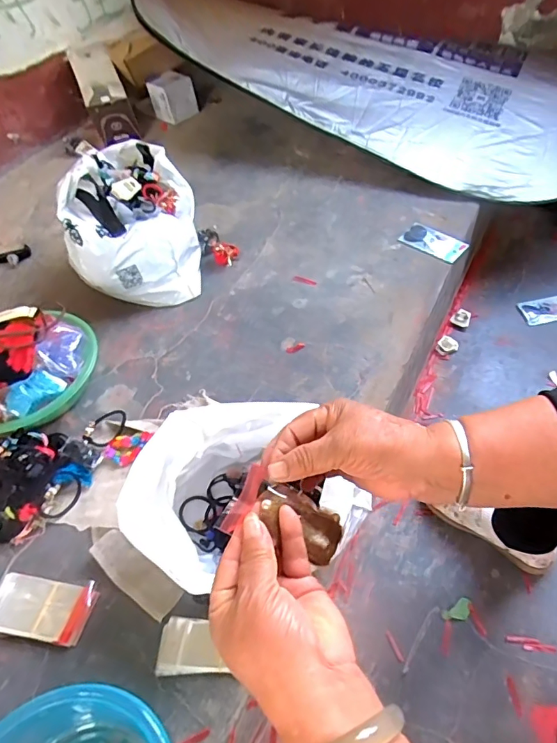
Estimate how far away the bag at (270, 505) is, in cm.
32.4
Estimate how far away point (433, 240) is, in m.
0.986
